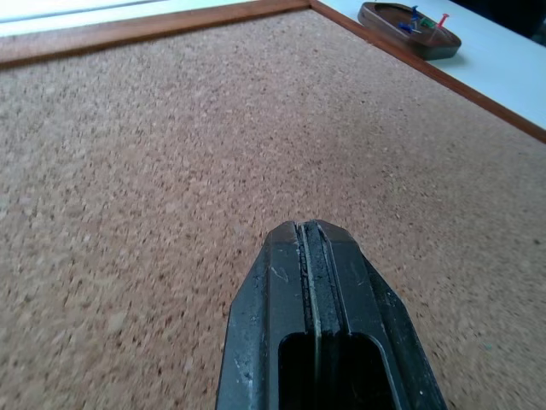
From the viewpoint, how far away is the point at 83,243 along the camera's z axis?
94mm

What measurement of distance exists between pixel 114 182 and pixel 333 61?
0.170 metres

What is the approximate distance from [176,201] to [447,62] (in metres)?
0.321

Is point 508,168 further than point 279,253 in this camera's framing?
Yes

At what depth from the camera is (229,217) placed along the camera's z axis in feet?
0.375

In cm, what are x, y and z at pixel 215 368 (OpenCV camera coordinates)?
(-1.5, 4.0, 8.2)

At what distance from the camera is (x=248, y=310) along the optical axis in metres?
0.067

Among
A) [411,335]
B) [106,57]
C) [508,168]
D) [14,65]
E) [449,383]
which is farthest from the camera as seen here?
[508,168]

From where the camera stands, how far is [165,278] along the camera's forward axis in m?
0.094

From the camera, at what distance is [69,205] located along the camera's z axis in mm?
100

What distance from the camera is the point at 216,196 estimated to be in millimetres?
119

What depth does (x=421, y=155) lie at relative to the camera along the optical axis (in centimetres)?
17.5

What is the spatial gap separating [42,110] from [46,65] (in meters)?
0.032

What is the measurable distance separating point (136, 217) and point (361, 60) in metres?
0.202

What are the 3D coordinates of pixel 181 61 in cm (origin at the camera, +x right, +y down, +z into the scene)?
(-4.8, -7.6, 17.0)

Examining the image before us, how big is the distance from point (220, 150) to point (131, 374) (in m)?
0.086

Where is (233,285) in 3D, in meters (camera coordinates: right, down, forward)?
(-0.012, 0.023, 0.098)

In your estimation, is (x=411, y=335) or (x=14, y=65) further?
(x=14, y=65)

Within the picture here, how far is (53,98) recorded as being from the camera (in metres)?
0.127

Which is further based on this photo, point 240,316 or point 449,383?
point 449,383

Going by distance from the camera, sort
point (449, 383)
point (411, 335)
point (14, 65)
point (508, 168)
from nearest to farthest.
point (411, 335), point (449, 383), point (14, 65), point (508, 168)

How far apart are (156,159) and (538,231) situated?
180 mm

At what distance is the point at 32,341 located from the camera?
0.248 feet
